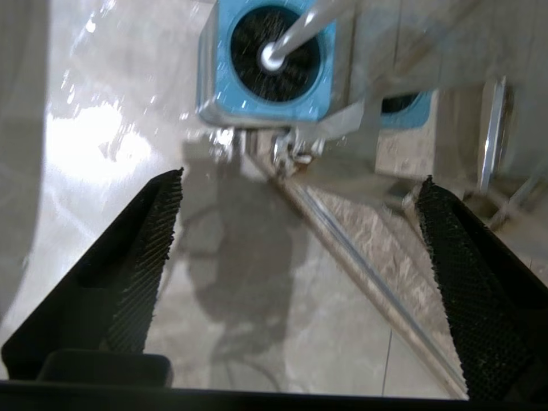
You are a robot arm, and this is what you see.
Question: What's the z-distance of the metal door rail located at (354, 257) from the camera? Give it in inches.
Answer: 19.3 inches

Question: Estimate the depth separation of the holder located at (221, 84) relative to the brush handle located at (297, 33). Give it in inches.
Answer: 1.8 inches

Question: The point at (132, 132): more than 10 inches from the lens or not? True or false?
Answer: true

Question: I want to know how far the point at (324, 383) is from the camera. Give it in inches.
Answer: 22.0 inches

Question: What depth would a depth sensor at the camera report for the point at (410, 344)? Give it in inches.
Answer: 22.9 inches

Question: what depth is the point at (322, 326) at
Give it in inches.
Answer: 21.3 inches

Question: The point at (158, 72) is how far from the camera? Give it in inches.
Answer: 16.4 inches

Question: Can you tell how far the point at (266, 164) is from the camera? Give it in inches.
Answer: 17.3 inches

